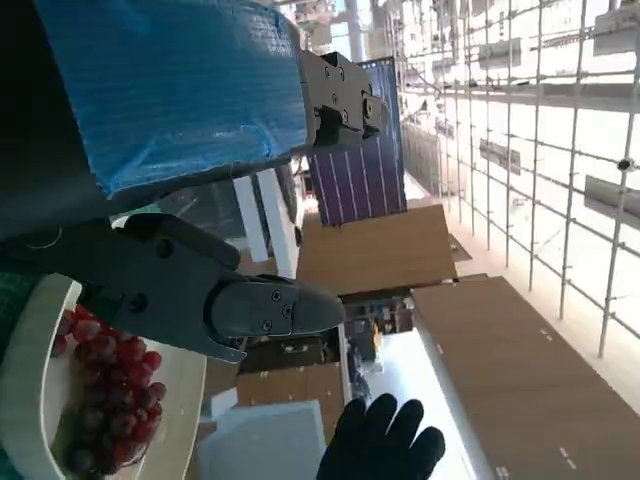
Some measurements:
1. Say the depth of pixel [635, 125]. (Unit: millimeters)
2492 mm
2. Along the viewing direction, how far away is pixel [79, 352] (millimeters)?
311 mm
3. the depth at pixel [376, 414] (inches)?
14.1 in
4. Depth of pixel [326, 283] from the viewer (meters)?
3.810 m
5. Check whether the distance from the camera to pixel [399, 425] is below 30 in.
yes
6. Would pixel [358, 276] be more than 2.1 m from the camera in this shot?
yes
